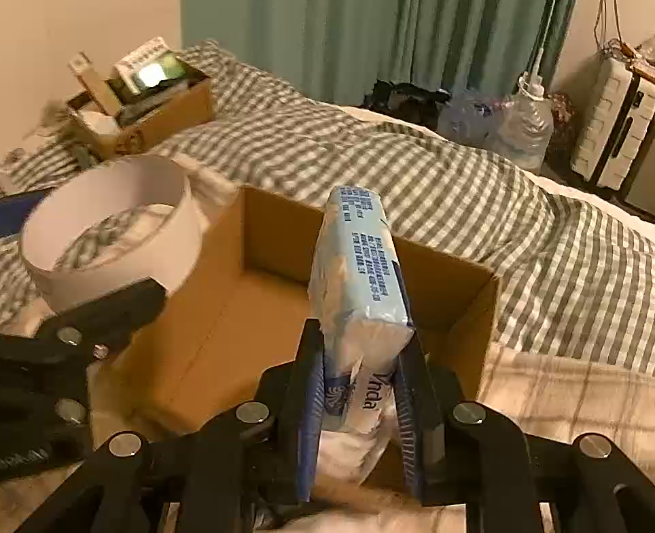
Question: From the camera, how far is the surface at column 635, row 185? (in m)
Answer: 1.570 metres

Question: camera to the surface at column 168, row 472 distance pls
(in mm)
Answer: 70 millimetres

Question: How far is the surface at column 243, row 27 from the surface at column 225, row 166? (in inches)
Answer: 33.4 inches

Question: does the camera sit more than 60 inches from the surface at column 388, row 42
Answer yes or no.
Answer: Yes

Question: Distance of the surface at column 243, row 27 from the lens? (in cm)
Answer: 106.2 centimetres

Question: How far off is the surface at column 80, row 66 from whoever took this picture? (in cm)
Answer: 47.4 centimetres

